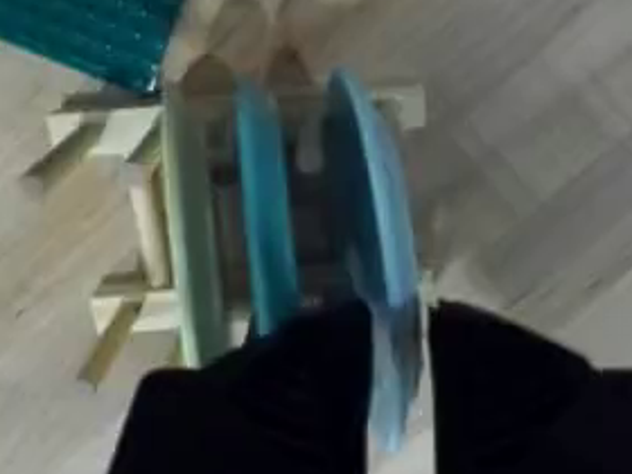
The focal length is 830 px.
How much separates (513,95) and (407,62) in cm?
4.0

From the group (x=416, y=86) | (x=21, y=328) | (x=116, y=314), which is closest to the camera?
(x=416, y=86)

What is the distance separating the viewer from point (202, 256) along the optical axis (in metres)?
0.213

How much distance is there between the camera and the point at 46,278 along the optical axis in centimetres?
32.3

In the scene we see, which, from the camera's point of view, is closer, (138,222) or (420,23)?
(420,23)

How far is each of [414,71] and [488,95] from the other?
28mm

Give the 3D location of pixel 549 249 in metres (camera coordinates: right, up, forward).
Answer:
(0.090, -0.005, 0.311)

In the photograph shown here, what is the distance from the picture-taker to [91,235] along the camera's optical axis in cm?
31.6

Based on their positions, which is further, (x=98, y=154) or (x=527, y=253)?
(x=527, y=253)

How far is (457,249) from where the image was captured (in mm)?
312

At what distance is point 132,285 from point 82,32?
91 millimetres

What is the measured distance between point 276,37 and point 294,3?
1.3cm

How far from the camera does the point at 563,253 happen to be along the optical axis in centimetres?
31.1

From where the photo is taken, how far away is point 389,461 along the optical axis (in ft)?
1.137

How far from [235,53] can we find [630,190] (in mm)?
153

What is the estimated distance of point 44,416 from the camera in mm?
344

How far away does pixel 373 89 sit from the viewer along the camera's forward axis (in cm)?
28.6

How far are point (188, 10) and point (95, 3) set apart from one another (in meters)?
0.030

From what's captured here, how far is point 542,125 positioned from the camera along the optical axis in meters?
0.294

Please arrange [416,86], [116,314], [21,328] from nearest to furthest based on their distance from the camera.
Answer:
[416,86] < [116,314] < [21,328]

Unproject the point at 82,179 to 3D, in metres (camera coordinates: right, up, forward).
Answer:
(-0.083, 0.021, 0.308)

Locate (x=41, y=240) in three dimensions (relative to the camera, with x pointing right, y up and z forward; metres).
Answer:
(-0.101, -0.002, 0.317)

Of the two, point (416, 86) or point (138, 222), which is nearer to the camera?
point (416, 86)
